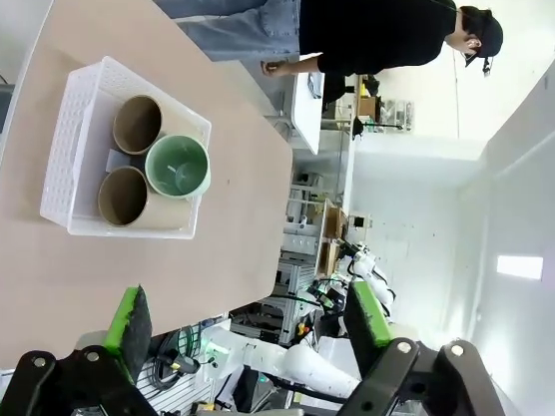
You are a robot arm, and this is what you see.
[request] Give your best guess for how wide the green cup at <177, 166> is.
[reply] Around 8.7cm
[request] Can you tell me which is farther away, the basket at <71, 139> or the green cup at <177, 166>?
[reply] The green cup
